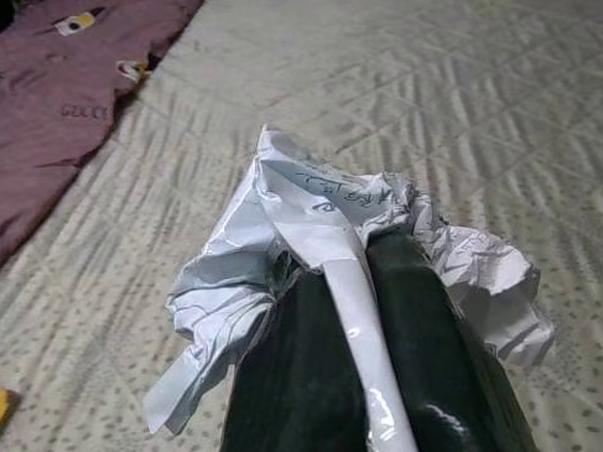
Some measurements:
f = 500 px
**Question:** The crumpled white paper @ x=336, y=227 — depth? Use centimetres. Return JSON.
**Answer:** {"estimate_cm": 9.0}

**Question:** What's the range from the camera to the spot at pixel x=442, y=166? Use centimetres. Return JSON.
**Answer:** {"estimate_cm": 67.3}

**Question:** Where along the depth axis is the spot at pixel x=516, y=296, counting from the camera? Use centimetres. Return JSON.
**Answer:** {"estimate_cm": 10.7}

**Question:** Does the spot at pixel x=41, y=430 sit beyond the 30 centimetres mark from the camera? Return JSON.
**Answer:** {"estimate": true}

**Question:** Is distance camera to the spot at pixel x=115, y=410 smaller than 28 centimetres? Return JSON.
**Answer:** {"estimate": false}

